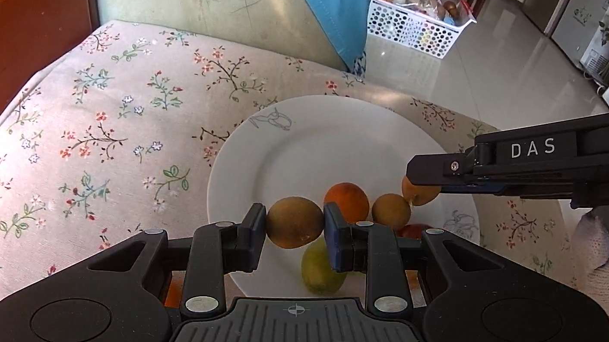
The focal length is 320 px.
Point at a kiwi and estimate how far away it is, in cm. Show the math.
Pixel: (295, 219)
Edges: (294, 196), (294, 247)
Span in pixels = 247 - 196 = 51 px
Actual span ≈ 2.4 cm
Distance from the camera = focal length * actual span / span in pixels = 320 * 2.4 / 51 = 15.1 cm
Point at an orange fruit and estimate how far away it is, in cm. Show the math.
Pixel: (353, 201)
Edges: (330, 188), (368, 214)
Span in pixels = sqrt((368 - 330)^2 + (214 - 188)^2) = 46 px
Actual span ≈ 3.1 cm
Distance from the camera = focal length * actual span / span in pixels = 320 * 3.1 / 46 = 21.6 cm
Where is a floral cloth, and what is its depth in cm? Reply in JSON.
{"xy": [106, 149], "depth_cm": 22.5}
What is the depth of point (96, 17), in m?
0.336
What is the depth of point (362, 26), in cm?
31.8
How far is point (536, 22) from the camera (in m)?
2.336
